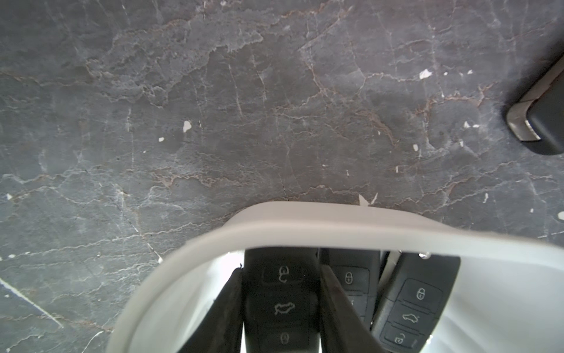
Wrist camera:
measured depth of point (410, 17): 4.2 in
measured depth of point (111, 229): 4.6 in
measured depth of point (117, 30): 4.1 in
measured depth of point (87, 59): 4.1 in
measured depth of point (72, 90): 4.2 in
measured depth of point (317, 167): 4.5 in
